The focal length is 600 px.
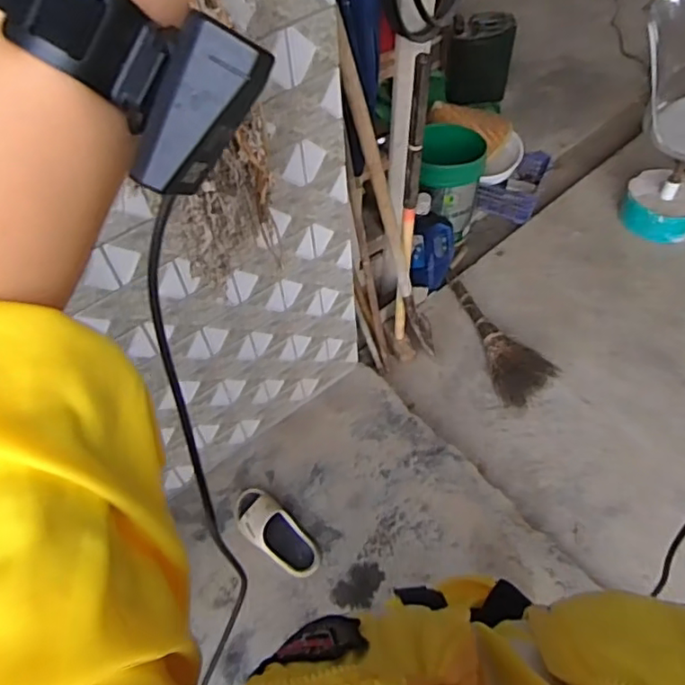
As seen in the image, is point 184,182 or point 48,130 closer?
point 48,130

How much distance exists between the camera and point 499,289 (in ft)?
6.671

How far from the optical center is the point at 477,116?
7.290 ft

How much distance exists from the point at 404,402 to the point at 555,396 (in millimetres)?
464

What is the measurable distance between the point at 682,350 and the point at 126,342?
161.2 cm

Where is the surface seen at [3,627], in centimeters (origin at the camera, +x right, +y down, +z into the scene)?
(-10.5, 8.8, 18.4)

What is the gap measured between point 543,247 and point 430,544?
1.167 metres

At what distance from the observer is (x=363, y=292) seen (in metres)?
1.662

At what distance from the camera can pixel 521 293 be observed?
79.27 inches

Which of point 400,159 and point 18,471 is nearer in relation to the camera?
point 18,471

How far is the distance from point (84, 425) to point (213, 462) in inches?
53.57

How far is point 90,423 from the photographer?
0.240 meters

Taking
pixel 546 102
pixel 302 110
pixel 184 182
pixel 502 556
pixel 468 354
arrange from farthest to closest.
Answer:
pixel 546 102, pixel 468 354, pixel 502 556, pixel 302 110, pixel 184 182

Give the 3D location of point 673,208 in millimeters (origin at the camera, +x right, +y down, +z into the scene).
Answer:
(1149, -466, 2067)

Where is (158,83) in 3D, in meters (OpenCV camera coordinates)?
(-0.072, -0.101, 0.232)

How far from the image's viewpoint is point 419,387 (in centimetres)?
185.1

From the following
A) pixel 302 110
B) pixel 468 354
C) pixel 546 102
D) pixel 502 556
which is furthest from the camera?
pixel 546 102

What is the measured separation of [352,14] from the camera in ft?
3.856

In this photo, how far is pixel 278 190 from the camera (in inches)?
44.91

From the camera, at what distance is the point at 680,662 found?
0.745ft

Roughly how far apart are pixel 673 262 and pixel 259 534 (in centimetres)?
169.7

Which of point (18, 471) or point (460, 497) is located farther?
point (460, 497)

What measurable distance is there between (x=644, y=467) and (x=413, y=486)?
645mm
